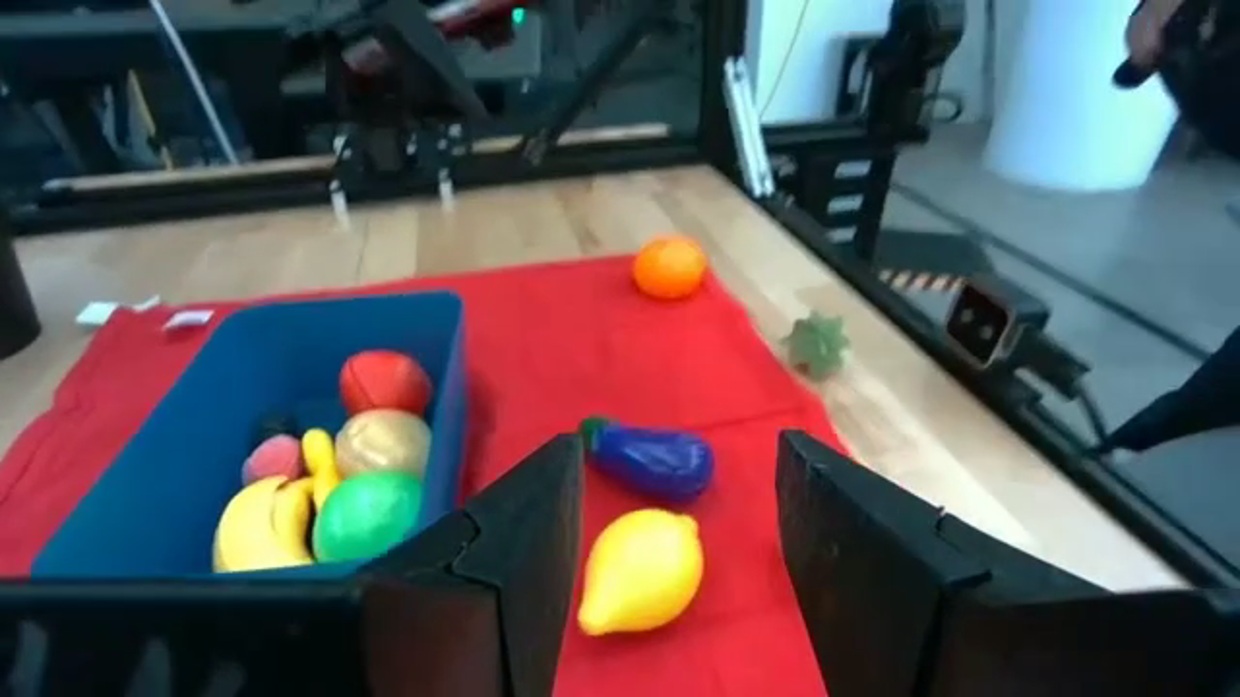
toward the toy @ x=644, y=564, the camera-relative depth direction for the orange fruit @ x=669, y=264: closer
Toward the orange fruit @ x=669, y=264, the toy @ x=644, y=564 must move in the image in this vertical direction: up.
